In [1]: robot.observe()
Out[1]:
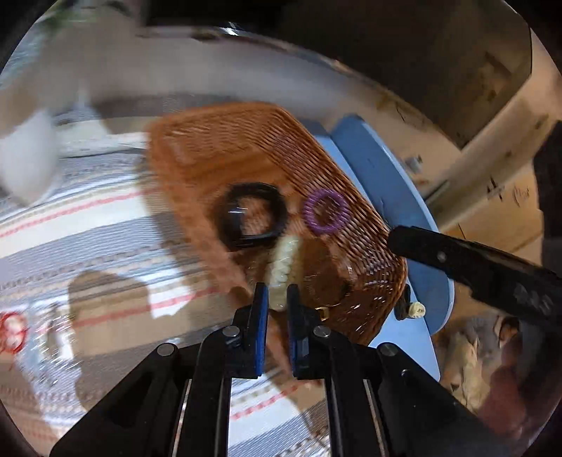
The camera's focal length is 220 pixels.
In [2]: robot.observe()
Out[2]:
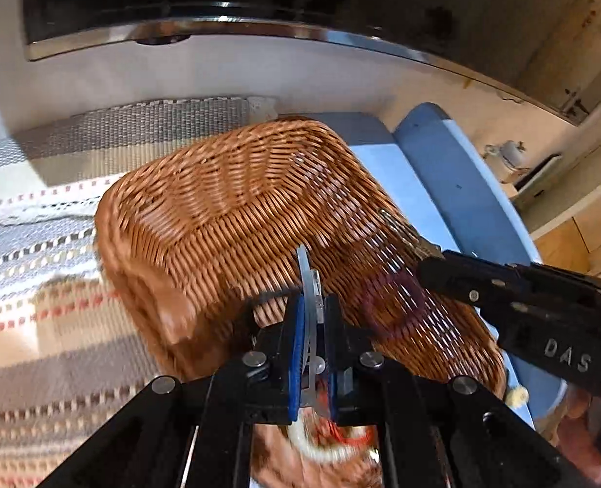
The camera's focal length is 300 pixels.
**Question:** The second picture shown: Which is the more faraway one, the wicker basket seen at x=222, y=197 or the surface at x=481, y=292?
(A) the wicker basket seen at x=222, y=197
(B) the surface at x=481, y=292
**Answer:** A

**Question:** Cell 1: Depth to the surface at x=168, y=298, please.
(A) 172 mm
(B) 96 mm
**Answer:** A

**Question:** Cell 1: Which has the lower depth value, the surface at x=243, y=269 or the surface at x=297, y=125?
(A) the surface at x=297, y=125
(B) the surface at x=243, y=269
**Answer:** B

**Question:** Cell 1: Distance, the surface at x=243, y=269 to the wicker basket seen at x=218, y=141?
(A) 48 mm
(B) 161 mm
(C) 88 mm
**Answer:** B

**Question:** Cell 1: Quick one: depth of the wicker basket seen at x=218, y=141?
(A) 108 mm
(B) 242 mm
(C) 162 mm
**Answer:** B

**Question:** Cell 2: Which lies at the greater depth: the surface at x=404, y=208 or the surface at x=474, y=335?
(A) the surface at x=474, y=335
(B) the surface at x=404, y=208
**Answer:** B

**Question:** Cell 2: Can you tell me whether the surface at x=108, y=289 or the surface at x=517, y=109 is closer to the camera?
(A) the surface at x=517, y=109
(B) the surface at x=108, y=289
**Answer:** B

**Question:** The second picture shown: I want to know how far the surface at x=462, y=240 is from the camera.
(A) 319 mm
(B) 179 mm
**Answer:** A

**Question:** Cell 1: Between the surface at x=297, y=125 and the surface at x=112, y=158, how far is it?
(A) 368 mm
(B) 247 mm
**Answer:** B

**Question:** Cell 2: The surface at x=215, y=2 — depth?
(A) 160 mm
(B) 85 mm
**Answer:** B

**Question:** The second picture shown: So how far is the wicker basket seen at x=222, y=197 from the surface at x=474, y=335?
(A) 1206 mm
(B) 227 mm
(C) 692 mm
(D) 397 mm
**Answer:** B

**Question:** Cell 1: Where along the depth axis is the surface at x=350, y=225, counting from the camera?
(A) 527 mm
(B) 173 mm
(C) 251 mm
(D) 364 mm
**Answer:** C

